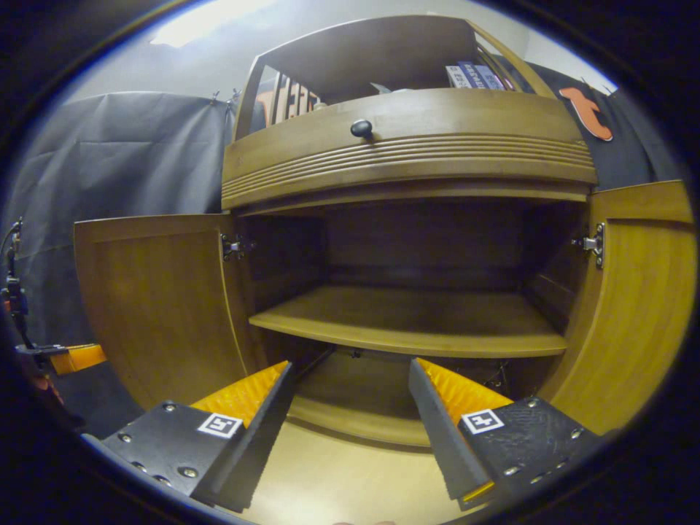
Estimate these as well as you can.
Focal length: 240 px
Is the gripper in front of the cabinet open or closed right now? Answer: The gripper is open.
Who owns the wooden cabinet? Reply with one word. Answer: Unknown
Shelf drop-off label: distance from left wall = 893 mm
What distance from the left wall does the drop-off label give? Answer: 893 mm
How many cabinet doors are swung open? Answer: There are two open cabinet doors.
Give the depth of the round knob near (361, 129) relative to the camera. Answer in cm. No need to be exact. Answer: 22 centimetres
